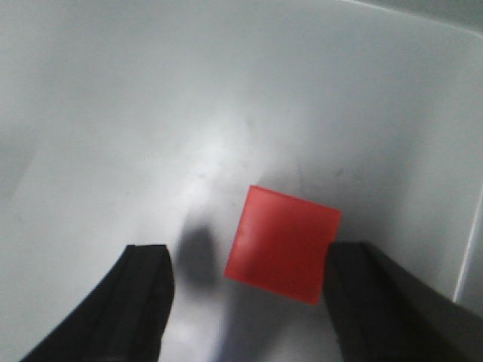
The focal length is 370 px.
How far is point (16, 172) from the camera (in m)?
0.185
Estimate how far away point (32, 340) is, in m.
0.177
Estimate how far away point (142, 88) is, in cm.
18.6
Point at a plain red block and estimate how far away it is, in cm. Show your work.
Position in the image: (285, 233)
Endpoints: (270, 290), (297, 198)
Apparent size = sqrt((297 - 270)^2 + (290 - 198)^2) = 96 px
Real size: about 3.4 cm
Depth = focal length * real size / apparent size = 370 * 3.4 / 96 = 13.1 cm
